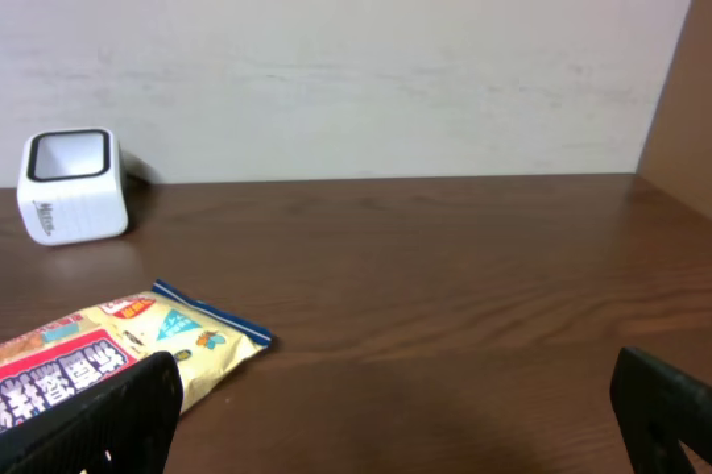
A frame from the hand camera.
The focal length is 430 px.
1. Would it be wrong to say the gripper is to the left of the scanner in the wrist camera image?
yes
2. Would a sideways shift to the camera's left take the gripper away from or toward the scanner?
toward
